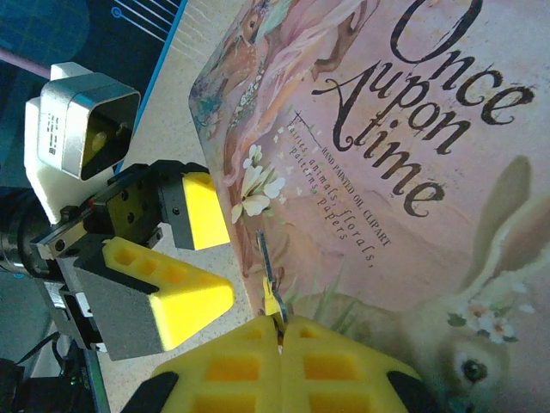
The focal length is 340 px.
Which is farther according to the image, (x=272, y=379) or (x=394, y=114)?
(x=394, y=114)

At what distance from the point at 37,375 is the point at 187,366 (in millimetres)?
790

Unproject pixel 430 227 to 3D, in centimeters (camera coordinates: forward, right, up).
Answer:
(8.3, 3.8, -0.4)

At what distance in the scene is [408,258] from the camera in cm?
8.4

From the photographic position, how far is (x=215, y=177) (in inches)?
6.77

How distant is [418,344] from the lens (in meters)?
0.08

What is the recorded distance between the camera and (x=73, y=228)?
173 millimetres

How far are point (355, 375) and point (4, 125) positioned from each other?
73.2 centimetres

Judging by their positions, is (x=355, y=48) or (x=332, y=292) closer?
(x=332, y=292)

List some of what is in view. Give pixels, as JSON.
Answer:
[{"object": "thin key", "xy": [268, 268]}]

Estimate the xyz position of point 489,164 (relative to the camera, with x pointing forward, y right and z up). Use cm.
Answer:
(7.7, 4.9, 1.0)

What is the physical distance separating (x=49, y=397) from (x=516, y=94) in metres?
0.55

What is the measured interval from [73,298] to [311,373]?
14.0 centimetres

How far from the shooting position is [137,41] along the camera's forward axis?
2.155 feet

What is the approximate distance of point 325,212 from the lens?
0.11 meters

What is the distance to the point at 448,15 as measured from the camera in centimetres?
9.6

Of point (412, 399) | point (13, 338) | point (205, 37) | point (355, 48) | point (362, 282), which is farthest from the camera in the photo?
point (13, 338)

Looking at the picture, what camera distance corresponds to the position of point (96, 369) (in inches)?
17.66
